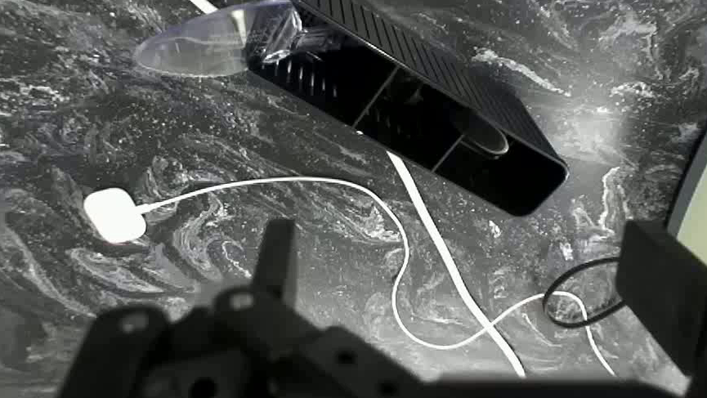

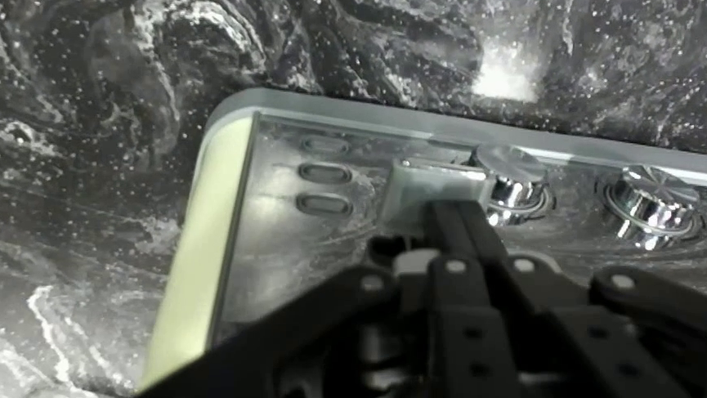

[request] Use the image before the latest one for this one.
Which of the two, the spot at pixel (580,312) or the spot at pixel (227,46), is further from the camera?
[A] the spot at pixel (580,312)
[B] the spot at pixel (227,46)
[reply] A
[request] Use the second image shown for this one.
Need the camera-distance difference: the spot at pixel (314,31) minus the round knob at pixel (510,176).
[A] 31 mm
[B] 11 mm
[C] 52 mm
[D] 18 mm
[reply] A
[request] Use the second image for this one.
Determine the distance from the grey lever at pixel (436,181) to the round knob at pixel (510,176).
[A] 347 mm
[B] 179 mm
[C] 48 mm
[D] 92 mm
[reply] C
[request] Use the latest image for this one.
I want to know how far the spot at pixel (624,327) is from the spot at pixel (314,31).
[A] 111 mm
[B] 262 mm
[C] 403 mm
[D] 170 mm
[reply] D
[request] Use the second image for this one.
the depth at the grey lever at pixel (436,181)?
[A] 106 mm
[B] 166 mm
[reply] B
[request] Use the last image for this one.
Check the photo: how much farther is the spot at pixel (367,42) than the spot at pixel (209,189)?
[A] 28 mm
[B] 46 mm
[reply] B
